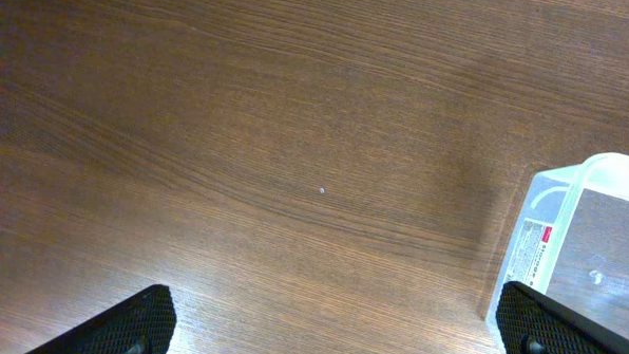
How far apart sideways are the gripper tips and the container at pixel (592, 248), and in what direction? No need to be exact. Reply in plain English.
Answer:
My estimate is 244 millimetres right.
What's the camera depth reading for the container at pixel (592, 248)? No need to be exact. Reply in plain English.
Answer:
Approximately 325 millimetres.
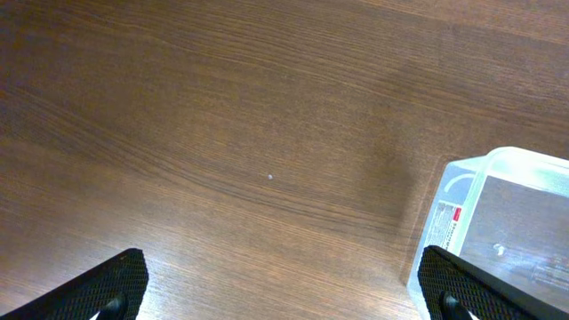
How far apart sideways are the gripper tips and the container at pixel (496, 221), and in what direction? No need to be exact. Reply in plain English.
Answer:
My estimate is 243 millimetres right.
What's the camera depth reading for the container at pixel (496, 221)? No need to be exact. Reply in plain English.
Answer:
Approximately 328 millimetres.
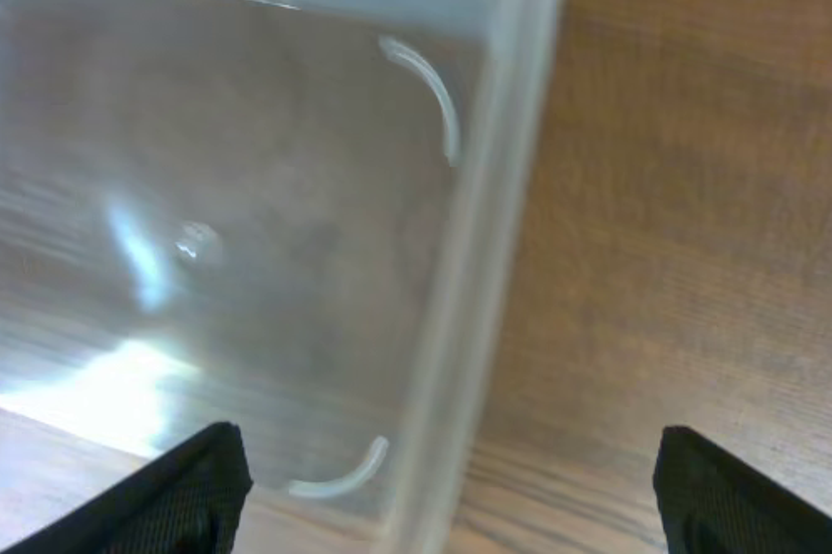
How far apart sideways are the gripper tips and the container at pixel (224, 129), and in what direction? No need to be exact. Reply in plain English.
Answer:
My estimate is 70 millimetres left.
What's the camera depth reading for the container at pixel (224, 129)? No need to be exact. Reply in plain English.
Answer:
Approximately 171 millimetres.
